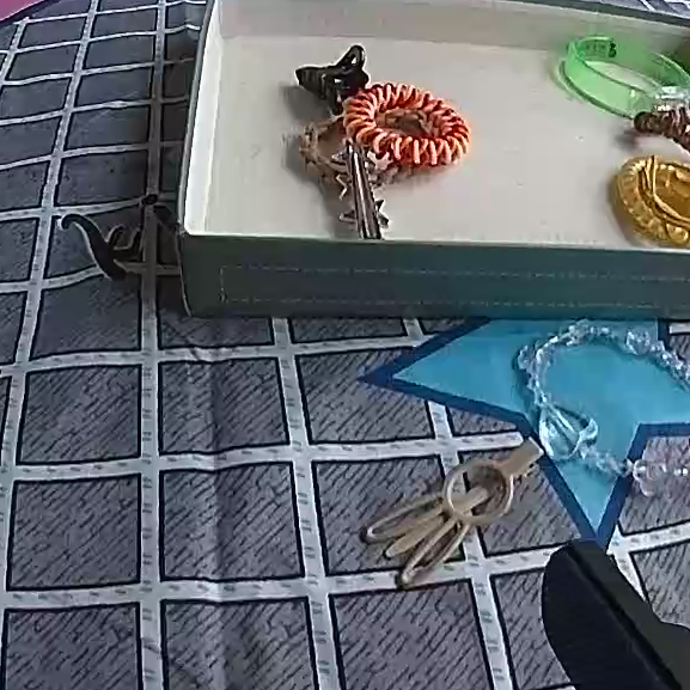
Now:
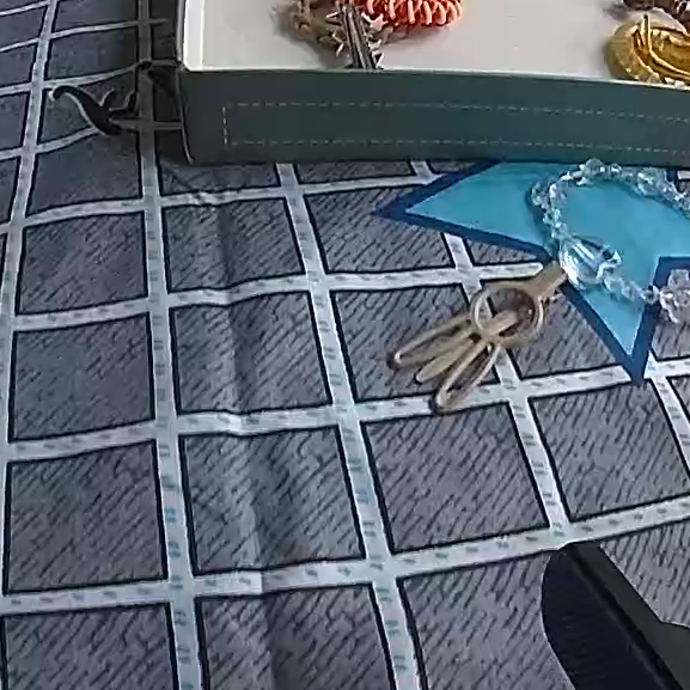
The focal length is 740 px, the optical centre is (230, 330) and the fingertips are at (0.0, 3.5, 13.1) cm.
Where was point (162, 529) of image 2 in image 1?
[141, 686]
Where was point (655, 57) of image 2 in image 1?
[658, 201]
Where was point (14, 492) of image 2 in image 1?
[10, 637]
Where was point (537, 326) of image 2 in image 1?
[507, 503]
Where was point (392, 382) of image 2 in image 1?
[363, 556]
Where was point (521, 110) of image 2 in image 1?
[515, 276]
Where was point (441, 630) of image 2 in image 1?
out of view
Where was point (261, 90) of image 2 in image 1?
[258, 255]
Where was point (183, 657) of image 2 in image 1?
out of view
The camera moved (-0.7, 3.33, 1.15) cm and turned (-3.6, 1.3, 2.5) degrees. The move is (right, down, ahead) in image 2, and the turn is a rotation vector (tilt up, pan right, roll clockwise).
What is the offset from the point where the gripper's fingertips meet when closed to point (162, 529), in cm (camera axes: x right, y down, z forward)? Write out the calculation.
In image 1: (141, 686)
Lens distortion: too large to triangulate
Estimated depth ≈ 15.6 cm
Right of the camera = (x - centre x) * depth / focal length = (162 - 230) * 15.6 / 740 = -1.4 cm
Down from the camera = (y - centre y) * depth / focal length = (529 - 330) * 15.6 / 740 = 4.2 cm
From the fingertips = (right, down, depth) - fingertips = (-1.4, 4.2, 15.6) - (0.0, 3.5, 13.1) = (-1.4, 0.7, 2.5) cm
Is that point where the fingertips would close? no
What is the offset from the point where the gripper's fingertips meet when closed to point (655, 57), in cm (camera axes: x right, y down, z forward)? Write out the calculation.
In image 1: (658, 201)
Lens distortion: too large to triangulate
Estimated depth ≈ 24.0 cm
Right of the camera ≈ 16.6 cm
Down from the camera ≈ -10.7 cm
From the fingertips = (right, down, depth) - fingertips = (16.6, -10.7, 24.0) - (0.0, 3.5, 13.1) = (16.6, -14.2, 10.9) cm
Is that point where the fingertips would close? no
